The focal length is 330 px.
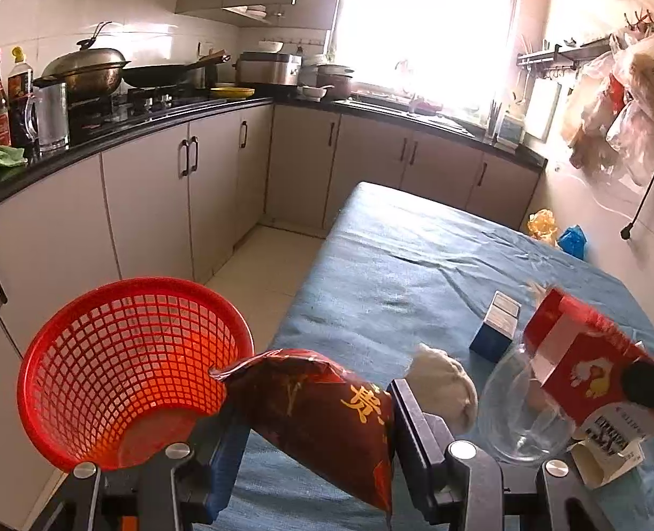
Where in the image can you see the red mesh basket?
(129, 368)

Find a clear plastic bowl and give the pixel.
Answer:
(521, 417)

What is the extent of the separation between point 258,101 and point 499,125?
142.2 centimetres

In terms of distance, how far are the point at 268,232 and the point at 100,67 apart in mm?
1327

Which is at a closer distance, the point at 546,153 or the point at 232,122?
the point at 232,122

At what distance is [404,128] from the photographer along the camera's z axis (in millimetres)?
1519

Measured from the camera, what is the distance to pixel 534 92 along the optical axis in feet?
4.92

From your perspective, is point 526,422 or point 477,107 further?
point 477,107

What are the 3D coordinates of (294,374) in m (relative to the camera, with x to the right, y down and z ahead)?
(-0.010, 0.032, 0.091)

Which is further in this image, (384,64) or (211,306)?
(384,64)

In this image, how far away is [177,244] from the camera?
110.4 cm

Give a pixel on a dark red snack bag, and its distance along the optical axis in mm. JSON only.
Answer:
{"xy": [322, 417], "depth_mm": 85}

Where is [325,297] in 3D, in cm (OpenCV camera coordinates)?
(-0.2, 3.1, 32.0)

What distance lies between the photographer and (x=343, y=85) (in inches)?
69.64

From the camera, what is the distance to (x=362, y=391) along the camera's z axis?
0.09 m

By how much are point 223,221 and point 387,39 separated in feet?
5.24

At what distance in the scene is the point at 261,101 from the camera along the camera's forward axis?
4.664 feet

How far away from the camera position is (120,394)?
295 mm

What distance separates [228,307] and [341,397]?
0.21 meters

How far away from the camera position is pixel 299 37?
5.957 ft
